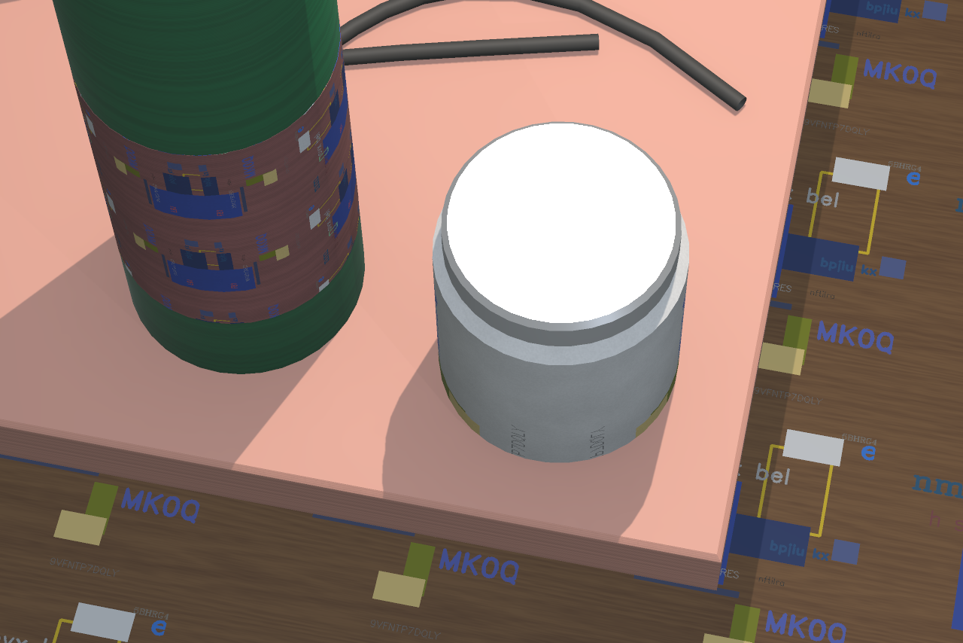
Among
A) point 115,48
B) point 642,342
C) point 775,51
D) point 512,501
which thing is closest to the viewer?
point 115,48

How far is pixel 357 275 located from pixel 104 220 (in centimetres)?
10.3

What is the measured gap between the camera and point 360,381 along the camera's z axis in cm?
102.7

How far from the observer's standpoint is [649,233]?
935 mm

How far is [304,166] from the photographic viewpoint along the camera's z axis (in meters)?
0.92

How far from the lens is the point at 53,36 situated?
3.603ft

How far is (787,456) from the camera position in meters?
1.77

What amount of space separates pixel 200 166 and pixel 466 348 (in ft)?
0.39

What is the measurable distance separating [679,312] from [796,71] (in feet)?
0.54

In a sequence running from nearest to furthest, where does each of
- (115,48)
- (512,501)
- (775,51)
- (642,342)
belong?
(115,48) → (642,342) → (512,501) → (775,51)

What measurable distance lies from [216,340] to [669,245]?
0.18m

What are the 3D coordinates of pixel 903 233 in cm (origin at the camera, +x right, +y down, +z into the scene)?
(27.5, -5.8, 184.3)

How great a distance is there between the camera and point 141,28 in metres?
0.83

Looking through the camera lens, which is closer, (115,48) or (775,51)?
(115,48)

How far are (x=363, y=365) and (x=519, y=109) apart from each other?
0.405 ft

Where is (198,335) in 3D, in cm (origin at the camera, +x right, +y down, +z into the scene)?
(-10.1, 0.5, 100.6)

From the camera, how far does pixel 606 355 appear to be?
936 millimetres

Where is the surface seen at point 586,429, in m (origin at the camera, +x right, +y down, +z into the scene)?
(0.037, 0.038, 0.982)

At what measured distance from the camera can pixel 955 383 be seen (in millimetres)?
1792

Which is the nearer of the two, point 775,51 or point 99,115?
point 99,115

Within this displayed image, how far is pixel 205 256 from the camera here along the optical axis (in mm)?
951

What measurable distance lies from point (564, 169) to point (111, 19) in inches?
7.24
